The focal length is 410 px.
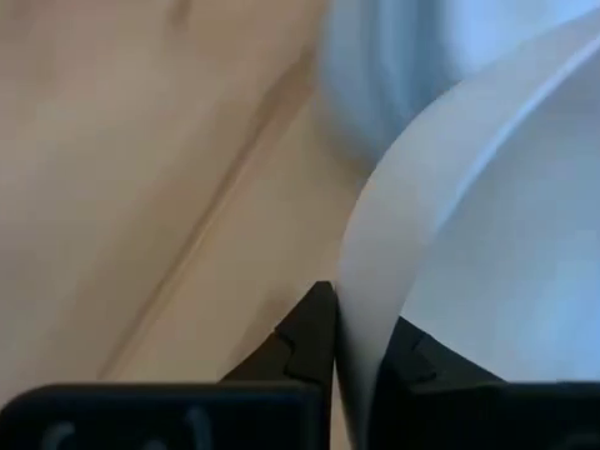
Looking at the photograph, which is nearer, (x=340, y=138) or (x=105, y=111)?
(x=105, y=111)

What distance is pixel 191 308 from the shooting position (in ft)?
0.66

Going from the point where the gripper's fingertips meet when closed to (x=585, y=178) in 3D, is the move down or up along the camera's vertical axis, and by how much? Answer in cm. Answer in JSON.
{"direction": "up", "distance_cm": 3.4}

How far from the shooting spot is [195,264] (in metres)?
0.20

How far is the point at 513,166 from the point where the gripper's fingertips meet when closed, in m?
0.06

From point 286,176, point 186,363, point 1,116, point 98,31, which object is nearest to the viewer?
point 1,116

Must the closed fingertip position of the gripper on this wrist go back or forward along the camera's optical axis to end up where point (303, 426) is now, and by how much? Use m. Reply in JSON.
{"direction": "back", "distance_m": 0.074}

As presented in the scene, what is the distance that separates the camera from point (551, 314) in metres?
0.13

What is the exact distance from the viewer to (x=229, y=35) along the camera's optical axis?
0.21 metres

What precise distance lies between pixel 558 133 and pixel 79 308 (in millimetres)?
182

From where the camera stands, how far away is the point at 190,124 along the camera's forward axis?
0.20 m

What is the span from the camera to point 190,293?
19.9cm

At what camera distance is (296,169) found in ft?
0.79

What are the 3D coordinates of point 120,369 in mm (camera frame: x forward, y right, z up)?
(179, -80, -65)

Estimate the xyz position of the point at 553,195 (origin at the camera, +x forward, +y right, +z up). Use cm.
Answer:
(11.6, 7.3, 0.8)

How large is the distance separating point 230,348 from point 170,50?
0.15m

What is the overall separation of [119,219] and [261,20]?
0.434 feet

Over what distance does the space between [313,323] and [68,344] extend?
5.31 inches

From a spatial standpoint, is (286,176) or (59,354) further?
(286,176)

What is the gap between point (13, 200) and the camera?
0.15 m

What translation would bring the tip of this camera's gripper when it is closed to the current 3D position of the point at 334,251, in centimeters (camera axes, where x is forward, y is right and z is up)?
(15.0, 1.2, 0.3)

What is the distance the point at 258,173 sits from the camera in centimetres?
22.3

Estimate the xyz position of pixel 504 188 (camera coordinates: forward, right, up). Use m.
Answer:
(0.111, 0.056, 0.010)

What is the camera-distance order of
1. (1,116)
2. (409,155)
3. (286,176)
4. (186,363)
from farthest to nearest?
1. (286,176)
2. (186,363)
3. (1,116)
4. (409,155)

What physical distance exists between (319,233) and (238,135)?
0.08m

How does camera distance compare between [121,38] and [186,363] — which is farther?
[186,363]

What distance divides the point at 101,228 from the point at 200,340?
0.07 meters
